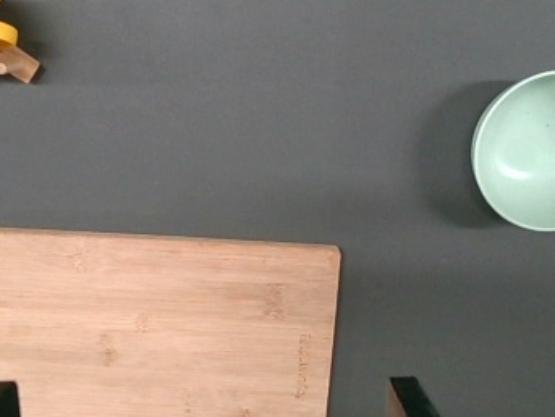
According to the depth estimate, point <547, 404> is 25.4 in from the camera.
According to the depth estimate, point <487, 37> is 21.8 in from the camera.
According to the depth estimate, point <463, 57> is 21.9 in from the camera.
